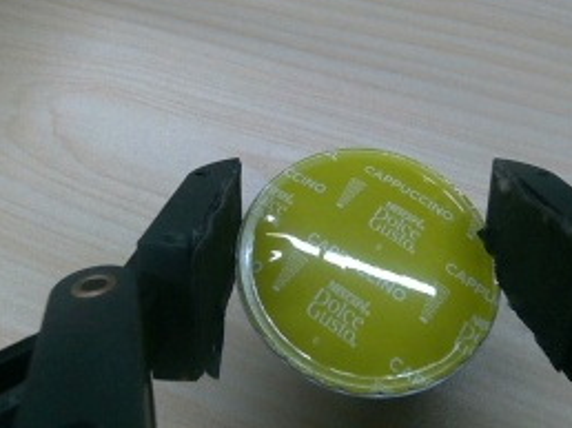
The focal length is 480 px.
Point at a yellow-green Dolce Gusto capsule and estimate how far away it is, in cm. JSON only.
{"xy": [371, 291], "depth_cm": 8.1}
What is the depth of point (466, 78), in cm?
17.5
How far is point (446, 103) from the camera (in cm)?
16.9
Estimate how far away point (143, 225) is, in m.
0.142
